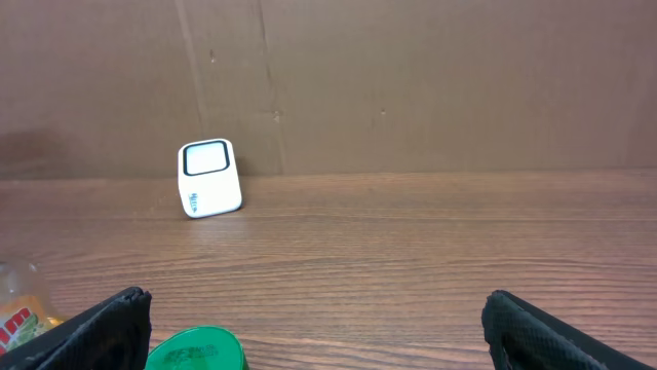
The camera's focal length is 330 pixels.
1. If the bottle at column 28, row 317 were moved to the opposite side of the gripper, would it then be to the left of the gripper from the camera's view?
no
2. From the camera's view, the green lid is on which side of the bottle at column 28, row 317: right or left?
right
